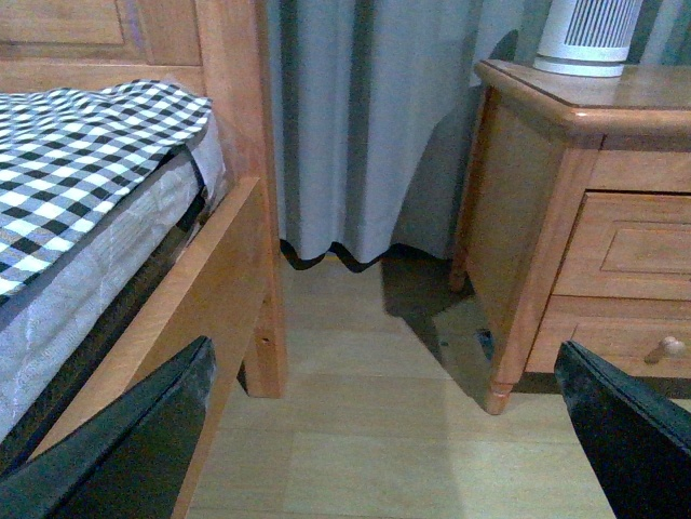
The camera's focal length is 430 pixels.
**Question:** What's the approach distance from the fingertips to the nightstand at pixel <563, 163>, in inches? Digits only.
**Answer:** 14.4

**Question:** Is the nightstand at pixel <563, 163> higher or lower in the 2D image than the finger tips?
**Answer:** higher

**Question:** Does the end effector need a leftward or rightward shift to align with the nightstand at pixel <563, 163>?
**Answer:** right

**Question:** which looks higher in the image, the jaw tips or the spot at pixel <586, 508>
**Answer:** the jaw tips

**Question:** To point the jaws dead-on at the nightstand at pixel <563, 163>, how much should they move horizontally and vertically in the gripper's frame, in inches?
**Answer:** right 8.7; down 2.5

